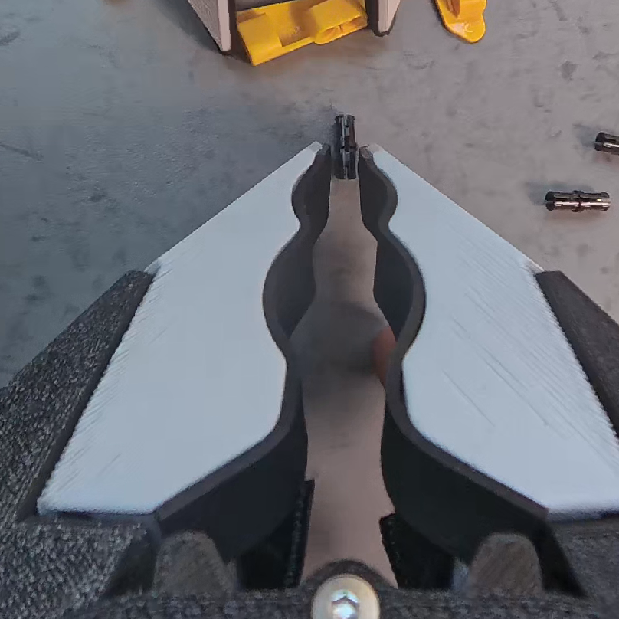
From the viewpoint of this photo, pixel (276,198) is 11 cm away.
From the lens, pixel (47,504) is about 7 cm away.
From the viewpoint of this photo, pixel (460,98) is 15 cm away.
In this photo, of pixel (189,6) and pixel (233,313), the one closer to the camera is pixel (233,313).
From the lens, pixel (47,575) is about 6 cm away.
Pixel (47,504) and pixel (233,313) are 3 cm apart.
